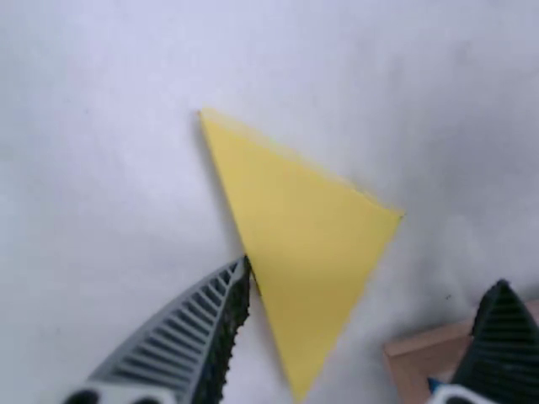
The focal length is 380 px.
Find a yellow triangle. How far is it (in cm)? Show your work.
Pixel: (315, 236)
Edges: (248, 256), (387, 209)
Apparent size = sqrt((387 - 248)**2 + (256 - 209)**2) = 147 px
Actual size ~ 4.8 cm
Depth = focal length * actual size / apparent size = 380 * 4.8 / 147 = 12.4 cm
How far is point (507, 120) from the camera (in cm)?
12.1
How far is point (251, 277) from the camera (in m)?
0.133
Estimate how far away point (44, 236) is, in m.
0.131
